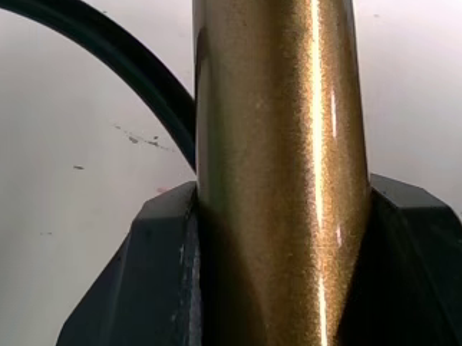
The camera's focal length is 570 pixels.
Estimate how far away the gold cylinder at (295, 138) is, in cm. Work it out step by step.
True size ≈ 2.3 cm
Opposite edges: (198, 141), (362, 137)
Size in the image = √((362 − 198)² + (141 − 137)²) = 164 px
Depth = focal length × true size / size in the image = 570 × 2.3 / 164 = 8.0 cm
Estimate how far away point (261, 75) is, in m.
0.077
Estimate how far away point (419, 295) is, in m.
0.062
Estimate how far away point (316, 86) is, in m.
0.077
